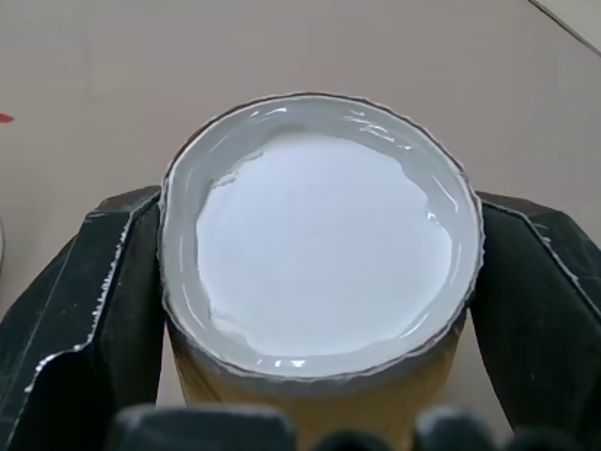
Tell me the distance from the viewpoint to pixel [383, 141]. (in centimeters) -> 9.8 cm
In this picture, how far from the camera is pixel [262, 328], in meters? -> 0.080 m
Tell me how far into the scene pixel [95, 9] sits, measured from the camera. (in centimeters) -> 24.4 cm
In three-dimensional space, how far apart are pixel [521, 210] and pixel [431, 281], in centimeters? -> 1.7 cm
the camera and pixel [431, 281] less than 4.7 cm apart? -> No
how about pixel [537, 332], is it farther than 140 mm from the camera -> No
